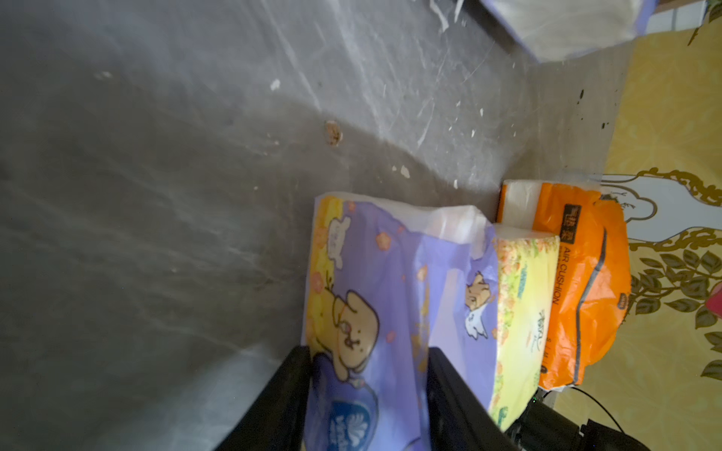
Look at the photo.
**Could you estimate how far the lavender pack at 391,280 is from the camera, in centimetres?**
7.8

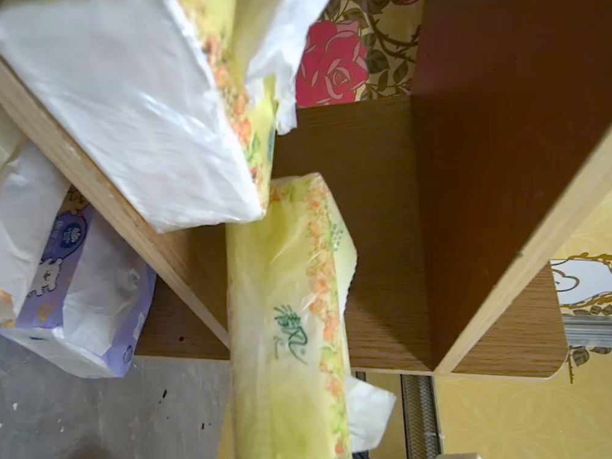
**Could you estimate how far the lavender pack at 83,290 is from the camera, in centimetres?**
23.5

